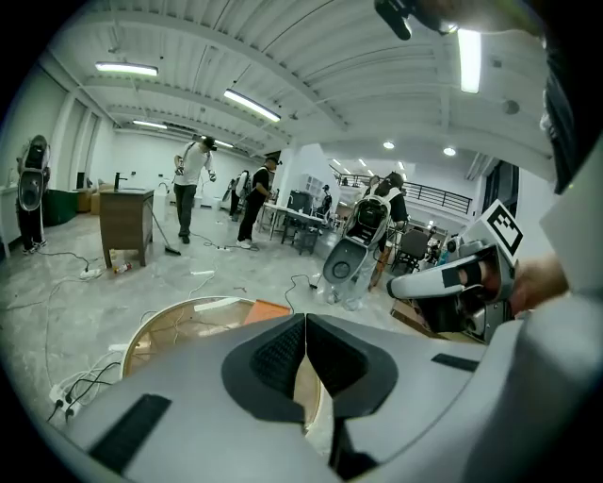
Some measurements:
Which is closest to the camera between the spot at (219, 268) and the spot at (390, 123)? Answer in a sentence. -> Depth-wise, of the spot at (219, 268) and the spot at (390, 123), the nearer is the spot at (219, 268).
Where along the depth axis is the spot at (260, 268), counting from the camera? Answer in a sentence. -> In camera coordinates, the spot at (260, 268) has a depth of 1.90 m.
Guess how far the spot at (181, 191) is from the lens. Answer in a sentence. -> The photo places the spot at (181, 191) at a depth of 1.82 m.
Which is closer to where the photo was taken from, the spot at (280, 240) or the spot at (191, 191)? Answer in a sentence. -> When the spot at (280, 240) and the spot at (191, 191) are compared by distance to the camera, the closer is the spot at (191, 191).
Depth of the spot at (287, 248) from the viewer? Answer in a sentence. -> The distance from the camera to the spot at (287, 248) is 3.08 m.
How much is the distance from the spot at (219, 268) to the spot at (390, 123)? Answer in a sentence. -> The direct distance between the spot at (219, 268) and the spot at (390, 123) works out to 3.68 m.
